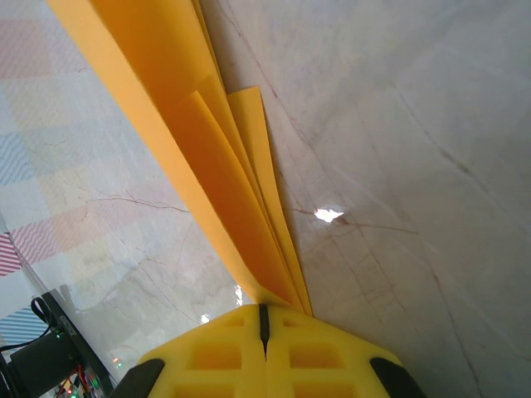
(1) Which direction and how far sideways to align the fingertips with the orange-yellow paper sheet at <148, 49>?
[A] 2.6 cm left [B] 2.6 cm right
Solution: [A] 2.6 cm left
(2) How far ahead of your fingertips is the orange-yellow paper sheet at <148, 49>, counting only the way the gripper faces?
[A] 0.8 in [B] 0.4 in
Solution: [B] 0.4 in
